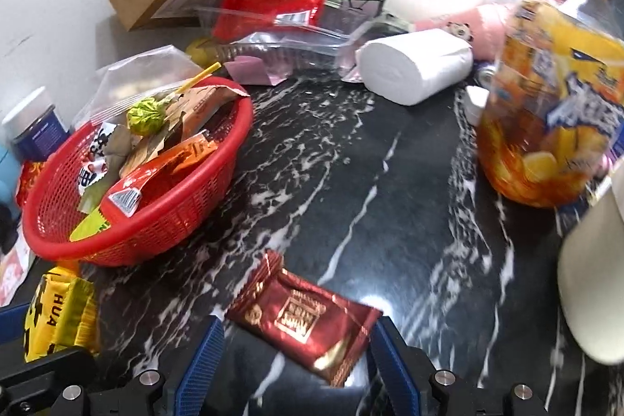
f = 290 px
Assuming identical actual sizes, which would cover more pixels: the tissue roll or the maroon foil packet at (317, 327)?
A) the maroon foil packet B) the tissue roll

A

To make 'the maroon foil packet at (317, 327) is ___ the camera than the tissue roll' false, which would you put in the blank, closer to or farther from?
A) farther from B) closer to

A

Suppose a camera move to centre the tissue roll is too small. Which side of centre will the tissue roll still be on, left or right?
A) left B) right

B

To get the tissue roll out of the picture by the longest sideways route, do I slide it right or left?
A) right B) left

B

